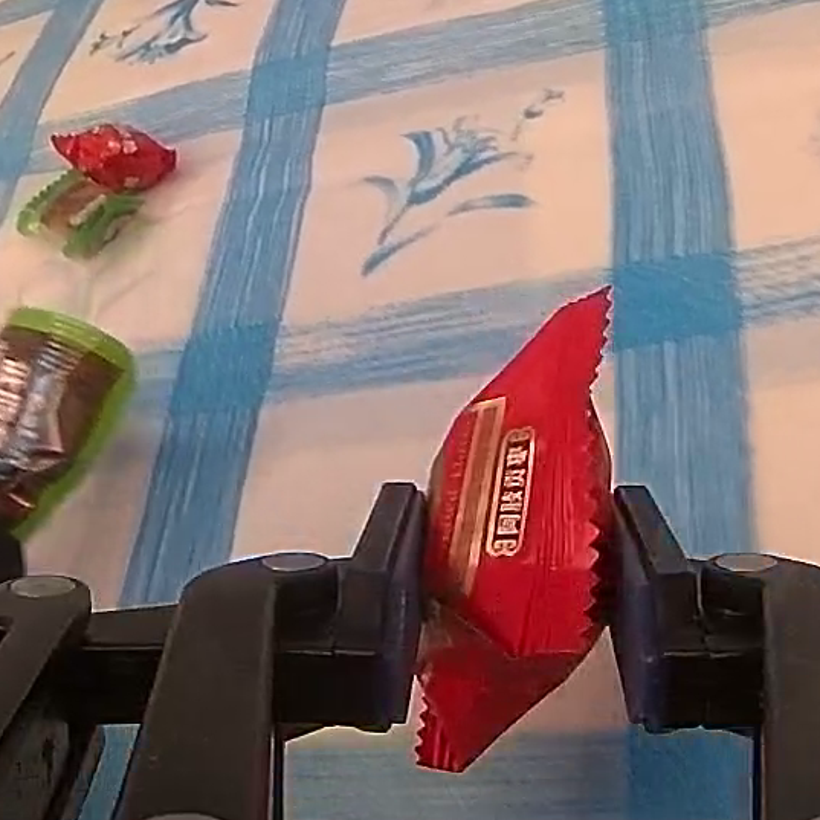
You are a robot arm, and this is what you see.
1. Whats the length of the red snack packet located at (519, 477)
4.8 cm, roughly.
